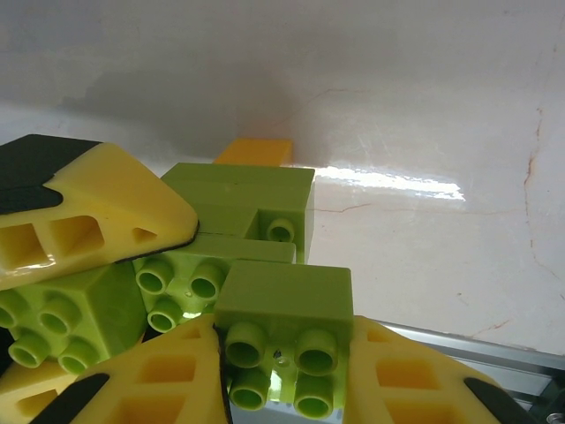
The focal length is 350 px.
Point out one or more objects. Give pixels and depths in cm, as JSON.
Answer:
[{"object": "single lime-green square lego brick", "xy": [282, 309], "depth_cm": 8.0}, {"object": "orange brick", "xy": [256, 151], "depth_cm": 17.5}]

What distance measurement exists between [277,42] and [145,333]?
0.136 meters

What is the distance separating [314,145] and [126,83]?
107mm

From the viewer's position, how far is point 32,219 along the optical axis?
0.081 m

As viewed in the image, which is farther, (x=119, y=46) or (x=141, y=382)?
(x=119, y=46)

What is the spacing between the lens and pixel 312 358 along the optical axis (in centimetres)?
8.0

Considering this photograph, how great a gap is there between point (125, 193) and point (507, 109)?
0.164 metres

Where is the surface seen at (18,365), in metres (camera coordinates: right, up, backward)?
(-0.076, -0.044, -0.100)

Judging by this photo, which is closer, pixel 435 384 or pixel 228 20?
pixel 435 384

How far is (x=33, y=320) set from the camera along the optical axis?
9.3 cm

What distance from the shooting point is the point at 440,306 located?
0.722 feet

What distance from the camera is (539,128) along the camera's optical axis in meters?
0.158

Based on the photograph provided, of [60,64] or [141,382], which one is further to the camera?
[60,64]

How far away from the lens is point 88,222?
92 mm

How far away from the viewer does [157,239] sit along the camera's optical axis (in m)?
0.094

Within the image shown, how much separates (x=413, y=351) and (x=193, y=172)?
10.0cm

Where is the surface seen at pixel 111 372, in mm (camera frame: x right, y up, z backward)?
(-32, -31, -65)

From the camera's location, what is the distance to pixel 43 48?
18.6cm
